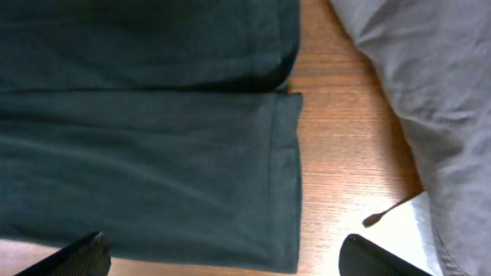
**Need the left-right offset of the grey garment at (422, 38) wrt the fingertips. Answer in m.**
About 0.122 m to the right.

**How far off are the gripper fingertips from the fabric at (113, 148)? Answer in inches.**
7.9 in.

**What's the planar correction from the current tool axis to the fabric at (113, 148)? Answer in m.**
The gripper should go 0.108 m to the left and 0.037 m down.

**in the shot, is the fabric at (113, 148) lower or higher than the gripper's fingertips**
In the shot, the fabric at (113, 148) appears higher than the gripper's fingertips.

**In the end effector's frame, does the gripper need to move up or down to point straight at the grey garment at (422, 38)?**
Move the gripper up.

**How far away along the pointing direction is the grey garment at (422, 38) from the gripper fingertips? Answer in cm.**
Roughly 10.7 cm.

